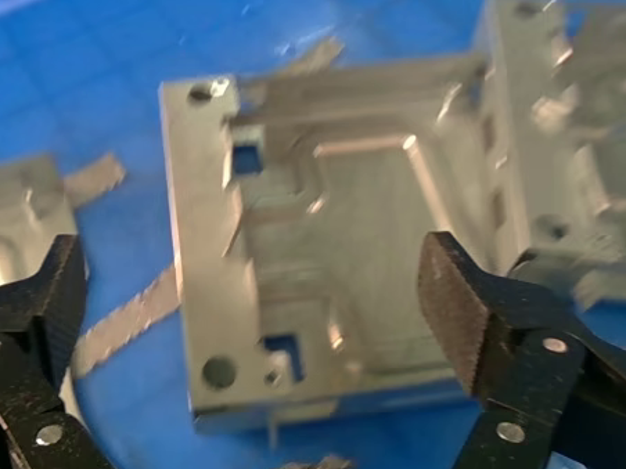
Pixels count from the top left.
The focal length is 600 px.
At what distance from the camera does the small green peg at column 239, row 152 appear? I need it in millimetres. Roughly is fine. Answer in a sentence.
The camera can't see the small green peg from here.
what depth is the point at column 327, row 121 at
I need it in millimetres. Roughly is fine. Tell me briefly.
About 229 mm.
Out of the point at column 326, row 42 and the point at column 262, row 112, which one is the farther away? Tell me briefly.
Farther: the point at column 326, row 42
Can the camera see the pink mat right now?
no
Locate any stamped sheet-metal plates and estimate the distance from the camera (millimetres).
column 312, row 241, 210 mm
